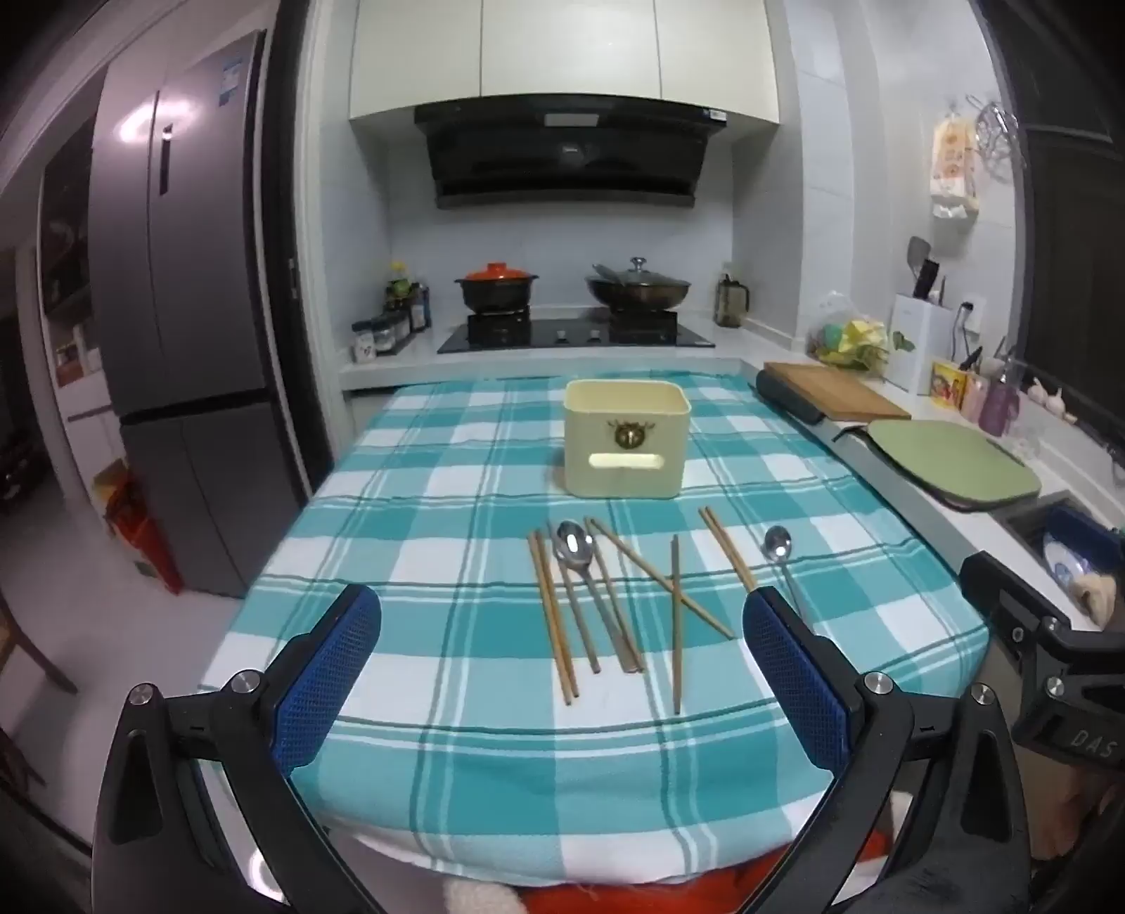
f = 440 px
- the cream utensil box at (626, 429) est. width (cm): 15.5
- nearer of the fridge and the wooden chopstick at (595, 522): wooden chopstick
